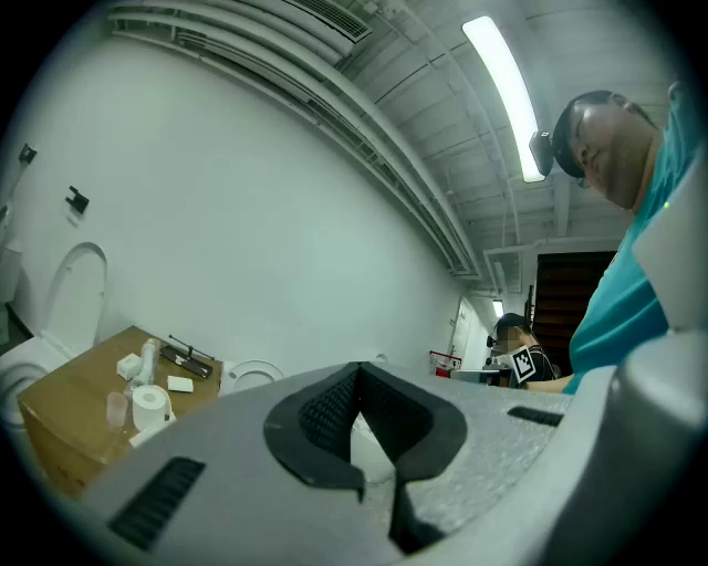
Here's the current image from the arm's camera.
Which is the more faraway one, the raised seat at (253, 374) or point (342, 200)? Reply in plain English.
Of the two, the raised seat at (253, 374) and point (342, 200), the farther is point (342, 200).
How far apart, point to point, are point (444, 366) and the raised seat at (253, 374)? Reply in plain English.
The vector from point (444, 366) to the raised seat at (253, 374) has a length of 2.62 meters.
Is the distance from the camera to point (346, 186) greater than the distance to point (493, 212)?
no
Point (444, 366) and point (379, 133): which one is nearer to the camera? Reply in plain English.
Measured from the camera, the closer of point (444, 366) and point (379, 133) is point (379, 133).
Distance from camera: which is greater, point (378, 331) or point (231, 331)? Reply in plain English.
Between point (378, 331) and point (231, 331), the more distant from the lens is point (378, 331).
how far between point (342, 200) and point (379, 133)
Reply in plain English.
The estimated distance from point (379, 133) to point (342, 200) is 0.73 meters.
Now find how far point (493, 212) is from point (346, 186). Reply in plain English.
Measured in 3D, the distance from point (346, 186) to point (493, 212) is 1.77 meters.
